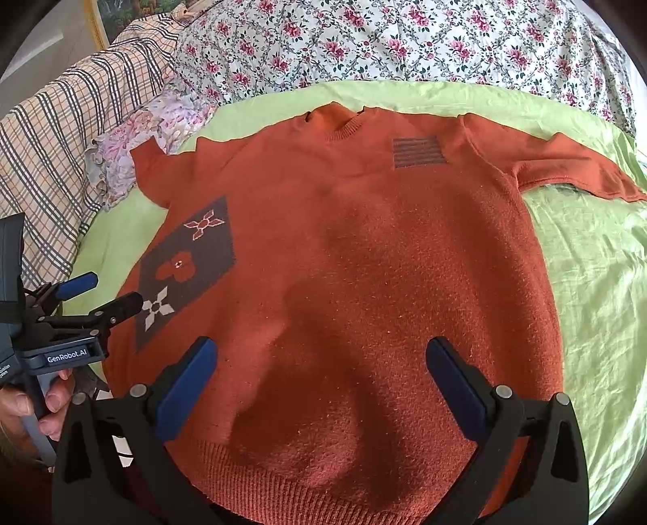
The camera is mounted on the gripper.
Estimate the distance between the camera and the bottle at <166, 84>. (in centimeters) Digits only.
not found
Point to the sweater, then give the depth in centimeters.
<383, 262>, 20.1 cm
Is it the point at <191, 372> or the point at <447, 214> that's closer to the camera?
point at <191, 372>
